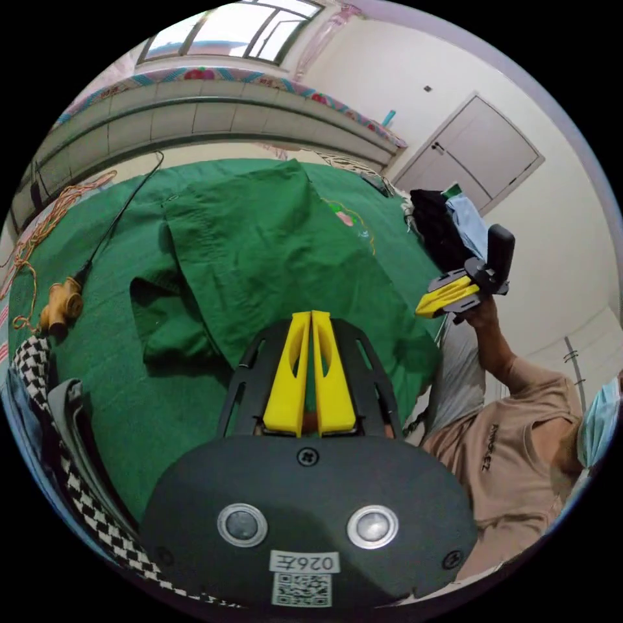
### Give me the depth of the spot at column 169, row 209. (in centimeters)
20.3 cm.

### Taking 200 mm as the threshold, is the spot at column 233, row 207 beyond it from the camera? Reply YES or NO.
YES.

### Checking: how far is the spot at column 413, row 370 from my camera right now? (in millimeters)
348 mm.

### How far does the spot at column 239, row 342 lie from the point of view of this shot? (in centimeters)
20.7 cm.

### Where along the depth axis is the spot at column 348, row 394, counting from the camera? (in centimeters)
7.3 cm.

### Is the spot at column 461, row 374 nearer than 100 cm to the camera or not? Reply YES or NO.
YES.

